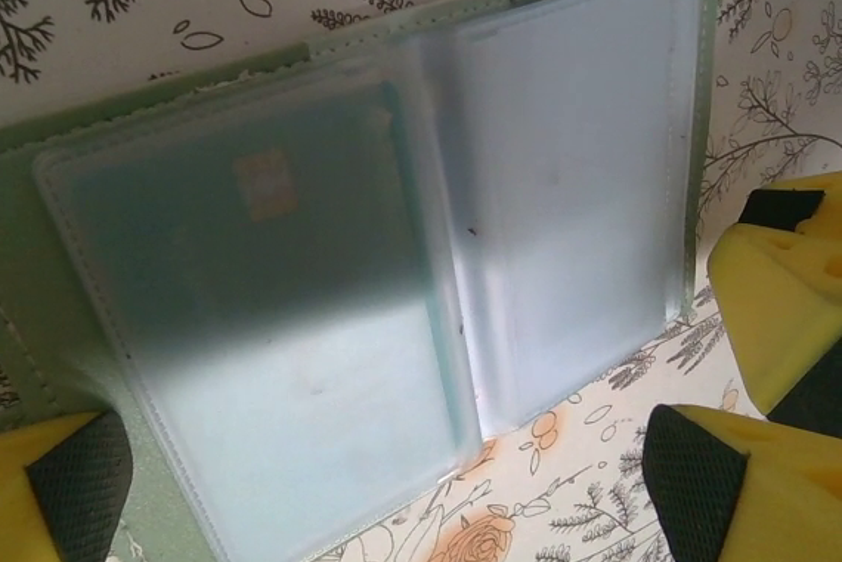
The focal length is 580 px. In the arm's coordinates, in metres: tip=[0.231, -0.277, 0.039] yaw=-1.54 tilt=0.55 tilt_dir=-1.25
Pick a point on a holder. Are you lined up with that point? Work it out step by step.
Holder: at (341, 284)
Spot straight below the gripper: (328, 374)
Error right in the picture ~ 0.003 m
Error up in the picture ~ 0.018 m
Picture right, in the arm's axes = (cos(yaw), sin(yaw)) = (cos(-1.54), sin(-1.54)) = (0.031, -1.000)
Picture up, in the arm's axes = (-sin(yaw), cos(yaw)) = (1.000, 0.031)
Move = error right * picture right + error up * picture up = 0.003 * (0.031, -1.000) + 0.018 * (1.000, 0.031) = (0.018, -0.002) m
Goal = tip + move = (0.231, -0.277) + (0.018, -0.002) = (0.249, -0.279) m
Distance to move = sqrt(0.018**2 + (-0.002)**2) = 0.018 m
Lined up (within 0.02 m)? 0.018 < 0.02, so yes
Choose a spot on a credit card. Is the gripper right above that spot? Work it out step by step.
Credit card: at (282, 269)
Spot straight below the gripper: (328, 374)
Error right in the picture ~ -0.008 m
Error up in the picture ~ 0.023 m
Picture right, in the arm's axes = (cos(yaw), sin(yaw)) = (cos(-1.54), sin(-1.54)) = (0.031, -1.000)
Picture up, in the arm's axes = (-sin(yaw), cos(yaw)) = (1.000, 0.031)
Move = error right * picture right + error up * picture up = -0.008 * (0.031, -1.000) + 0.023 * (1.000, 0.031) = (0.023, 0.009) m
Goal = tip + move = (0.231, -0.277) + (0.023, 0.009) = (0.254, -0.268) m
Distance to move = sqrt(0.023**2 + 0.009**2) = 0.025 m
Lined up (within 0.02 m)? 0.025 >= 0.02, so no
